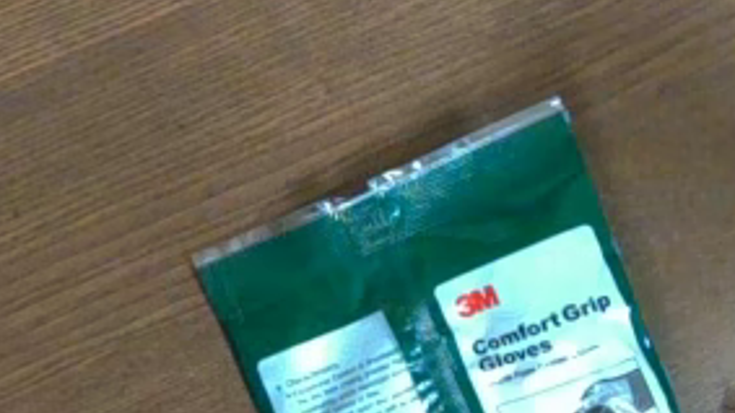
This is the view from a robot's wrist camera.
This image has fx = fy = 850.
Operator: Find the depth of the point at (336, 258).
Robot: It's 30.6 centimetres away.
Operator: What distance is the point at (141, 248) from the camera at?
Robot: It's 30.9 centimetres away.
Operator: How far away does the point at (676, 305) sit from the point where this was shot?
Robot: About 33.1 centimetres.
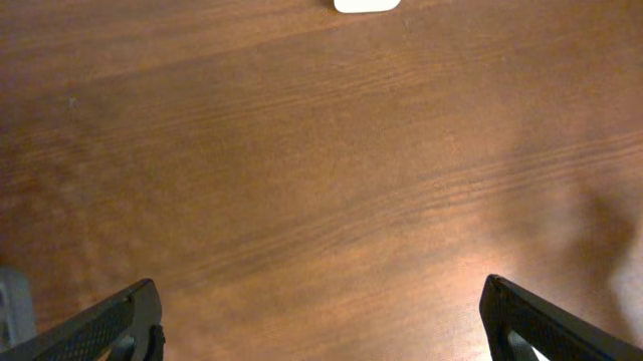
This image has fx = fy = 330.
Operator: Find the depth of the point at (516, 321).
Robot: It's 7.8 centimetres away.
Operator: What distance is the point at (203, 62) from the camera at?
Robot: It's 41.2 centimetres away.
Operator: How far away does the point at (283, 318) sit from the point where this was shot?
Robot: About 35.3 centimetres.
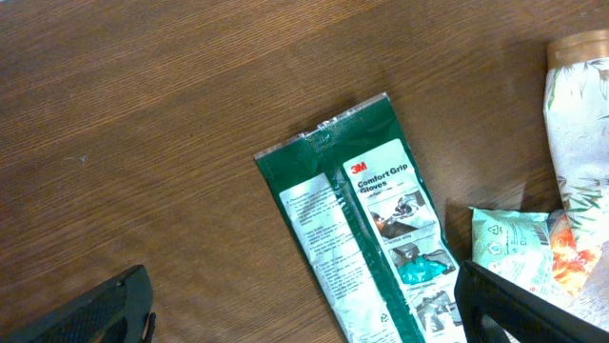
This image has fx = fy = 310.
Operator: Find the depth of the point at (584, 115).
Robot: It's 30.5 centimetres away.
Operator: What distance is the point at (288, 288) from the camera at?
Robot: It's 31.2 centimetres away.
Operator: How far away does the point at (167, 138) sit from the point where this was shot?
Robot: About 30.7 centimetres.
